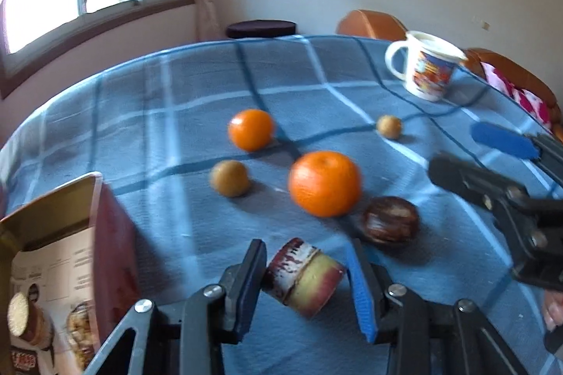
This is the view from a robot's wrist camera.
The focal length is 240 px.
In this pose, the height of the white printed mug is 3.4 inches.
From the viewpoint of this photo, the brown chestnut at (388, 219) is 5.4 inches away.
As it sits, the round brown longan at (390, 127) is 0.7 inches tall.
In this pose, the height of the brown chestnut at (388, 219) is 0.9 inches.
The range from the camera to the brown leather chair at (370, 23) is 40.9 inches.
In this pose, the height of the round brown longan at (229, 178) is 0.8 inches.
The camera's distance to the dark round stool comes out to 60.9 inches.
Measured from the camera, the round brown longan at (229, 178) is 6.2 inches away.
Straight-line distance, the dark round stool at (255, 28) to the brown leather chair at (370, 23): 37.8 inches.
